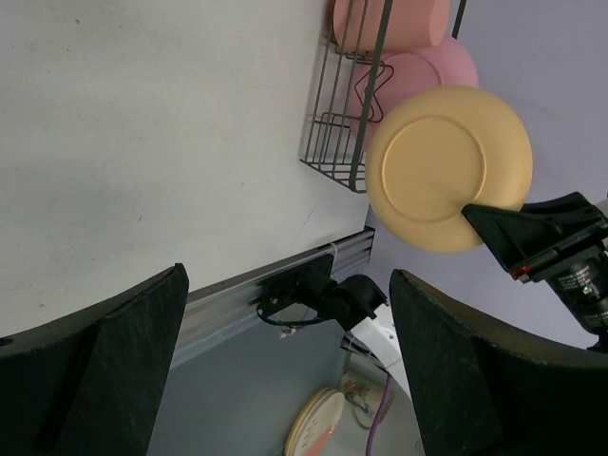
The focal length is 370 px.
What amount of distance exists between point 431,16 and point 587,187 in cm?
42.9

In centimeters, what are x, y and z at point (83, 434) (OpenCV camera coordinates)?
(-4.8, 4.5, 8.1)

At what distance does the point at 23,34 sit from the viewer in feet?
0.86

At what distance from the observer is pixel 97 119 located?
32.1 centimetres

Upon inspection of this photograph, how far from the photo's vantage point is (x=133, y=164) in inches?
14.18

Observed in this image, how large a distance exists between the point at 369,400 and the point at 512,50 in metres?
0.89

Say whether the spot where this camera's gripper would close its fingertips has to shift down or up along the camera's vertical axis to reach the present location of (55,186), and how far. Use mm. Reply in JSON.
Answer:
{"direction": "up", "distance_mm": 55}

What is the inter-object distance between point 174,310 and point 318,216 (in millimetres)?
545

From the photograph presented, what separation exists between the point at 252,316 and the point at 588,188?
1.999 ft

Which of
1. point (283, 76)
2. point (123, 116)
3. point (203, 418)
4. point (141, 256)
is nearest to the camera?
point (123, 116)

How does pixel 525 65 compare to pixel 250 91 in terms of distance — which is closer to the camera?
pixel 250 91

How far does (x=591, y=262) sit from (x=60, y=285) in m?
0.51

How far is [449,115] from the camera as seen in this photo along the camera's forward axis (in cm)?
39.6

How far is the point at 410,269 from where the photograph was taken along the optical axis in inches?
33.89

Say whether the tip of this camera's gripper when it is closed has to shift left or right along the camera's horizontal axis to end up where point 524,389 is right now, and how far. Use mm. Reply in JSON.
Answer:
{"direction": "right", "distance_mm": 42}

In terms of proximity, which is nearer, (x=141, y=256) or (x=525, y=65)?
(x=141, y=256)

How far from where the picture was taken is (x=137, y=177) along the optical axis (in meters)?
0.37

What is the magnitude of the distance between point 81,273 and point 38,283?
0.04 m

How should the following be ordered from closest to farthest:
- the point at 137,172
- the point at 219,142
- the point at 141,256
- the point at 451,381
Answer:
1. the point at 451,381
2. the point at 137,172
3. the point at 141,256
4. the point at 219,142

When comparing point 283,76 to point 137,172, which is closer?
point 137,172

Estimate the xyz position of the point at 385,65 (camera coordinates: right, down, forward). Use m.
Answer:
(0.121, -0.242, 0.541)

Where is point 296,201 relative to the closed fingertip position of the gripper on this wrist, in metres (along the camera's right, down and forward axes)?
(-0.003, -0.064, 0.453)

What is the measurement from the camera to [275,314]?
0.65 meters

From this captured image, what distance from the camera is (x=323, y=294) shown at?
62.0cm

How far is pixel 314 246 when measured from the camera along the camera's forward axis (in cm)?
69.8

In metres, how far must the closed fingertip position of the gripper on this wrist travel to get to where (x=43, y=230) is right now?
0.27

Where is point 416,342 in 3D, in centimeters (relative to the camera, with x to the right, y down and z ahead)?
(3.6, 3.5, 11.6)
